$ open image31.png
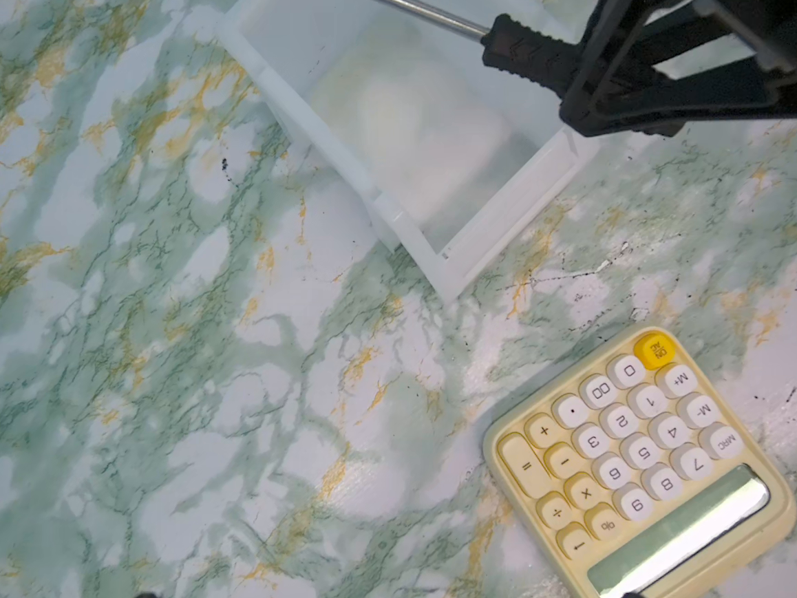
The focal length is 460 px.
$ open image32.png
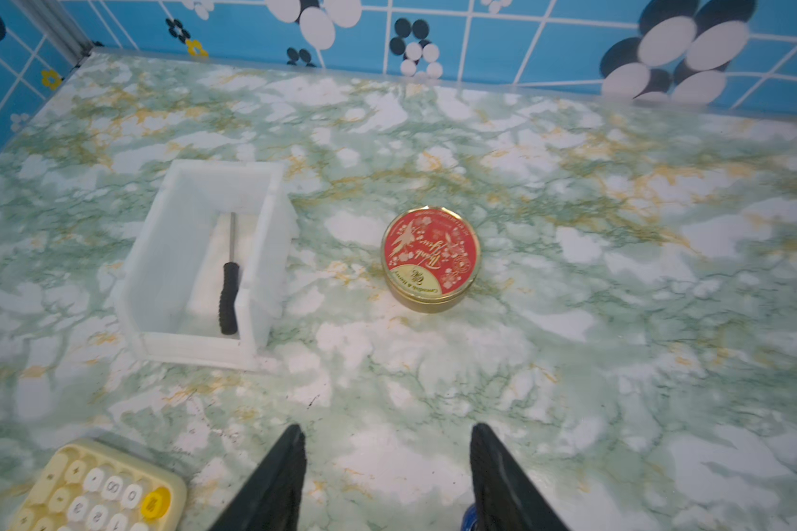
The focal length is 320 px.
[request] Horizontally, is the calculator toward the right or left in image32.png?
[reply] Left
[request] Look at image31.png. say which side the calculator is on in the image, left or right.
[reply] Right
